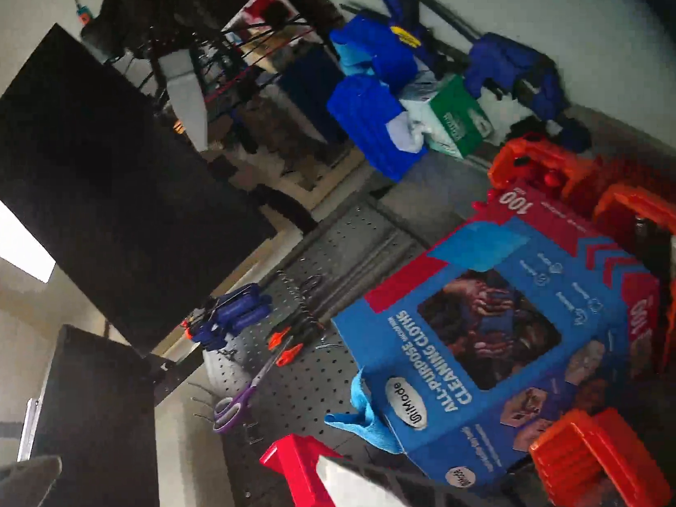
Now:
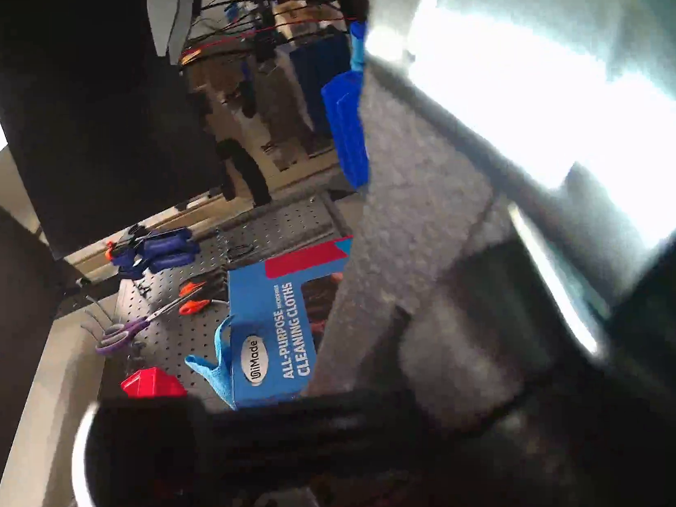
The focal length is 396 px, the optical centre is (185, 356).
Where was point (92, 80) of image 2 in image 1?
[118, 187]
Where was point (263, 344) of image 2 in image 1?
[408, 384]
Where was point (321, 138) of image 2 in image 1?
[335, 146]
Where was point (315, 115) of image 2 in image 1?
[323, 128]
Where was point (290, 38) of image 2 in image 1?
[271, 69]
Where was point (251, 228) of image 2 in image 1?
[309, 258]
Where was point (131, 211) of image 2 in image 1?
[198, 289]
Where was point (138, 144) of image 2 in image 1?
[181, 227]
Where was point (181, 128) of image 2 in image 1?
[215, 197]
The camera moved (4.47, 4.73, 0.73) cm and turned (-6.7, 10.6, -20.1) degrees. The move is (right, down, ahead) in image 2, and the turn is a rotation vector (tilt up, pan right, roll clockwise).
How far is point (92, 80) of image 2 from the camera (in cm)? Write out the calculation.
In image 1: (118, 187)
Lens distortion: too large to triangulate
Estimated depth ≈ 66.1 cm
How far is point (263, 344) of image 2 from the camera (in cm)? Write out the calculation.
In image 1: (408, 384)
Lens distortion: too large to triangulate
Estimated depth ≈ 34.8 cm
